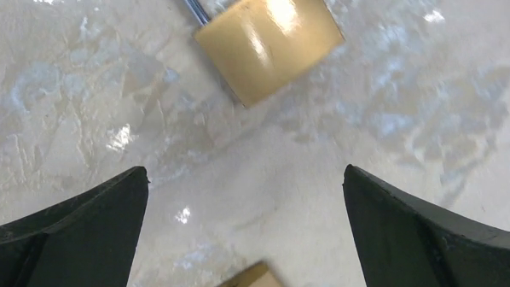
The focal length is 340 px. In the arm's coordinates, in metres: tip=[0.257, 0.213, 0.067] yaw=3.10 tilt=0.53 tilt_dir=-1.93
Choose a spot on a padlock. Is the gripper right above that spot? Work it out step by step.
Padlock: at (280, 29)
Going straight down, the gripper lands at: (228, 127)
Error right in the image ≈ 0.026 m
Error up in the image ≈ 0.057 m
Image right, in the arm's axes = (cos(yaw), sin(yaw)) = (cos(3.10), sin(3.10)) = (-0.999, 0.042)
Image up, in the arm's axes = (-sin(yaw), cos(yaw)) = (-0.042, -0.999)
Move = error right × image right + error up × image up = 0.026 × (-0.999, 0.042) + 0.057 × (-0.042, -0.999) = (-0.028, -0.056) m
Target = tip + move = (0.257, 0.213) + (-0.028, -0.056) = (0.229, 0.157) m
Distance to move = √((-0.028)² + (-0.056)²) = 0.063 m
Lined up (within 0.02 m)? 0.063 ≥ 0.02, so no
